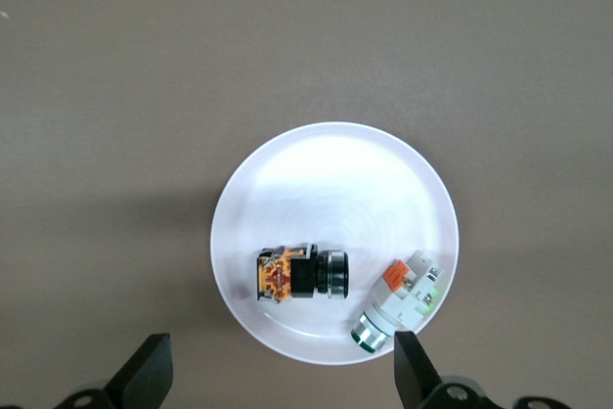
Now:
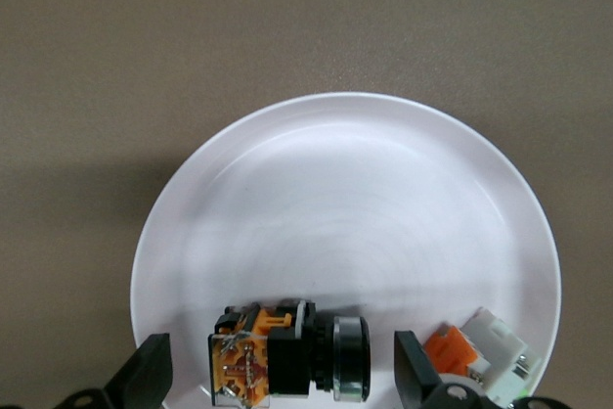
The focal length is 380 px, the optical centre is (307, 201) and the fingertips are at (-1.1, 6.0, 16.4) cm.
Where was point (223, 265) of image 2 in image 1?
[263, 222]
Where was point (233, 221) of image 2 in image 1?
[269, 196]
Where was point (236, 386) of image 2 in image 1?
[271, 288]
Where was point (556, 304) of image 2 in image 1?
[456, 244]
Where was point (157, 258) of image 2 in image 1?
[226, 217]
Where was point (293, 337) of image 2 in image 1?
[305, 258]
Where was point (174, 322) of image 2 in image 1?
[233, 256]
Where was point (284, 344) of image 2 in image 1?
[300, 262]
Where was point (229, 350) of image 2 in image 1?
[268, 267]
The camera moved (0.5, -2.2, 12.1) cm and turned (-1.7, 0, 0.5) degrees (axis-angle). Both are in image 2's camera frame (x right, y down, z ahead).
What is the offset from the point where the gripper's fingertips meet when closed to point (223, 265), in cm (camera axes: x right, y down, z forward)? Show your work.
In image 1: (263, 222)
Lens distortion: small
With the camera's turn undone = (263, 222) rotated by (1.7, 0, -0.5) degrees = (263, 211)
Parallax in y = 211 - 265 = -54 px
Pixels from centre = 211 - 201 = 10 px
Depth = (focal length * move down - pixels from centre * move ahead) / parallax = (380 * (-2.2) - 10 * 12.1) / (-54) = (-836 - 121) / (-54) = -957 / (-54) = 17.7 cm
Right of the camera = (x - centre x) * depth / focal length = (223 - 307) * 17.7 / 380 = -3.9 cm
Down from the camera = (y - centre y) * depth / focal length = (265 - 201) * 17.7 / 380 = 3.0 cm
Offset = (right, down, depth) - fingertips = (-3.9, 3.0, 17.7) - (-1.1, 6.0, 16.4) = (-2.8, -3.0, 1.3) cm
Between the fingers? no
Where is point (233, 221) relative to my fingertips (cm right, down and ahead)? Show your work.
In image 1: (269, 196)
Lens distortion: small
With the camera's turn undone = (269, 196) rotated by (1.7, 0, -0.5) degrees = (269, 185)
Parallax in x = 269 - 233 = 36 px
Pixels from centre = 269 - 307 = -38 px
Depth = (focal length * move right - pixels from centre * move ahead) / parallax = (380 * 0.5 - (-38) * 12.1) / 36 = (190 - (-459.8)) / 36 = 649.8 / 36 = 18.0 cm
Right of the camera = (x - centre x) * depth / focal length = (233 - 307) * 18.0 / 380 = -3.5 cm
Down from the camera = (y - centre y) * depth / focal length = (221 - 201) * 18.0 / 380 = 0.9 cm
Offset = (right, down, depth) - fingertips = (-3.5, 0.9, 18.0) - (-1.1, 6.0, 16.4) = (-2.4, -5.1, 1.6) cm
Between the fingers? no
